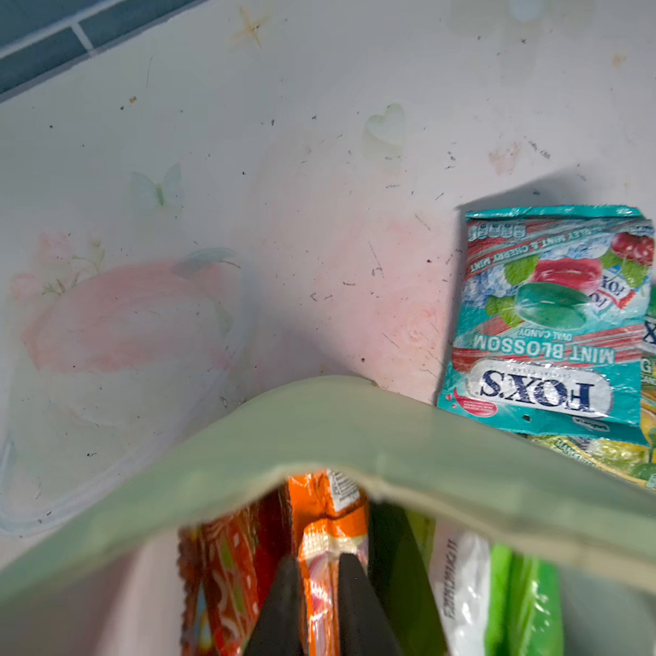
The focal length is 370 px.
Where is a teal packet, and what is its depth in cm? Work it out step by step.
Location: (543, 372)
Endpoints: (540, 434), (562, 206)
Span in pixels = sqrt((562 - 540)^2 + (434 - 206)^2) = 229 px
Physical span: about 15.7 cm
Distance from the camera = focal length * physical span / span in pixels = 370 * 15.7 / 229 = 25.4 cm
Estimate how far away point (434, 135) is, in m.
0.302
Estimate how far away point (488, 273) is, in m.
0.274
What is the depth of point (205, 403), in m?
0.293
